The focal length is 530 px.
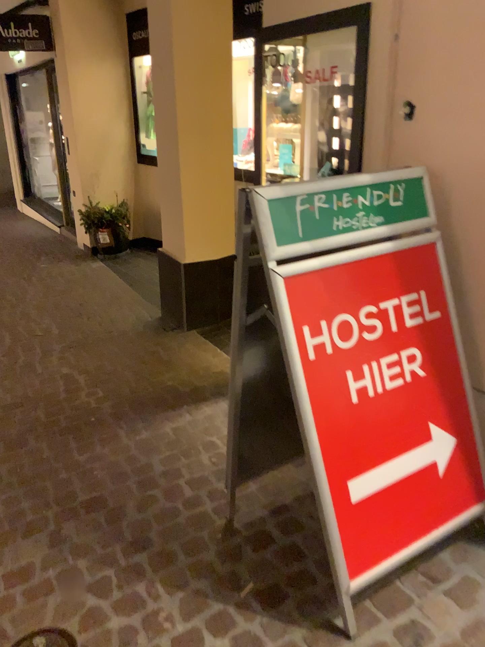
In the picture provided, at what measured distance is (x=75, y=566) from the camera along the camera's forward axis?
1746mm

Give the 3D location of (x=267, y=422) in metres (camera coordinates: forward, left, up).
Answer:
(2.28, -0.11, -0.45)

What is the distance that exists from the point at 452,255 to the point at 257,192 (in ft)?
2.33

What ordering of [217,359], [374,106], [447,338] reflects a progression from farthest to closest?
[217,359]
[374,106]
[447,338]

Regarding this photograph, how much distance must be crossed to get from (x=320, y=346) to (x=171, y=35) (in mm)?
2480

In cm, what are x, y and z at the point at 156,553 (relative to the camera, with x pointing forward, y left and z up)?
(177, 28, -79)

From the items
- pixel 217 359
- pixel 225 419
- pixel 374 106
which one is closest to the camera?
pixel 374 106

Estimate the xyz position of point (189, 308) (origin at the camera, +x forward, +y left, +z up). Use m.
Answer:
(3.69, 0.36, 0.06)

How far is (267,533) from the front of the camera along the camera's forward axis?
183 centimetres

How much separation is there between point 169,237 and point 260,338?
124cm

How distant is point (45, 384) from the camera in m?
3.12

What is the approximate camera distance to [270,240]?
129 cm

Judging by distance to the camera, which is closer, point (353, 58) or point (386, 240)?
point (386, 240)

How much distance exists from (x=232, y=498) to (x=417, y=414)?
0.84m

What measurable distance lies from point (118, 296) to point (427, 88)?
3.55m

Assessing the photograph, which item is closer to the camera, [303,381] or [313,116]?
[303,381]

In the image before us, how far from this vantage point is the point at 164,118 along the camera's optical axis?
328 cm

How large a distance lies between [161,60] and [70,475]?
238cm

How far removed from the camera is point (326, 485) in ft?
4.44

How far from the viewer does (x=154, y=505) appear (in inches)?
79.4

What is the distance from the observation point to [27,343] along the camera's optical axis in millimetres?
3746

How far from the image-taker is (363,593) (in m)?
1.46

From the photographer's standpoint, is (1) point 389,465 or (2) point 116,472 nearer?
(1) point 389,465
